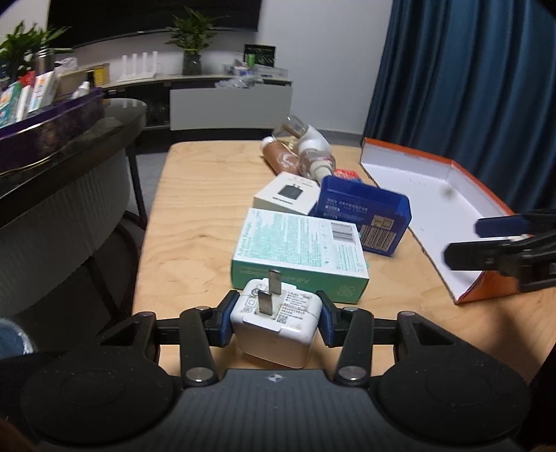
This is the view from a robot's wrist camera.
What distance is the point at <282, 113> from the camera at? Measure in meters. 1.237m
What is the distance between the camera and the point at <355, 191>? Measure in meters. 0.231m
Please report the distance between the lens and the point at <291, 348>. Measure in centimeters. 11.5cm
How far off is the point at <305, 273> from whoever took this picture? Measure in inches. 7.0in
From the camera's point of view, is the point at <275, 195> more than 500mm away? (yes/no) no
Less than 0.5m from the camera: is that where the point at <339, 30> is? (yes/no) no
